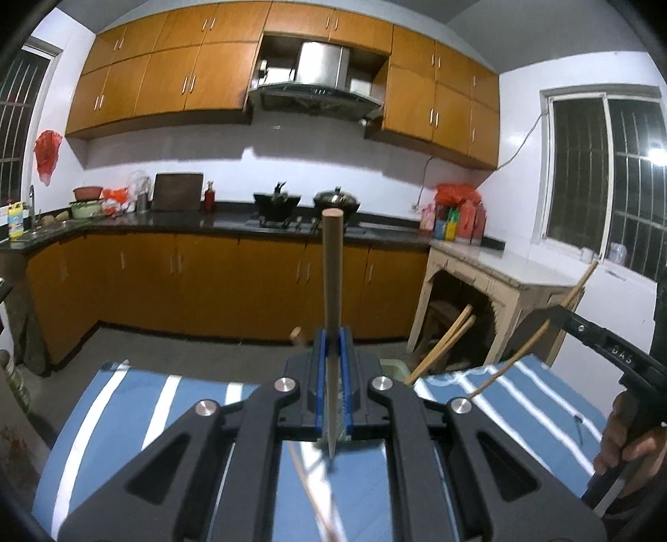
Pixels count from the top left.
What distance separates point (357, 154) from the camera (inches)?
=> That's 73.1 in.
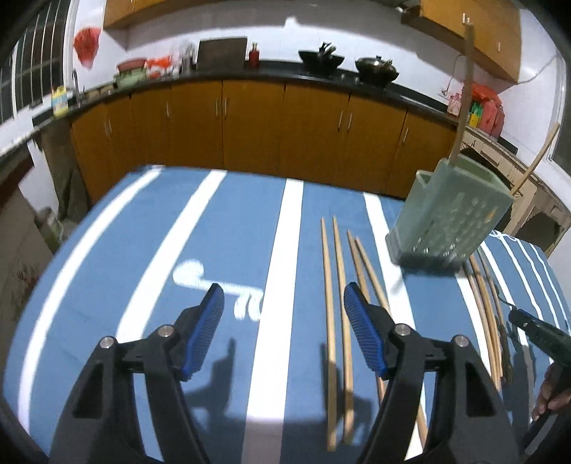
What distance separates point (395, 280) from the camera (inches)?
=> That's 9.2 in.
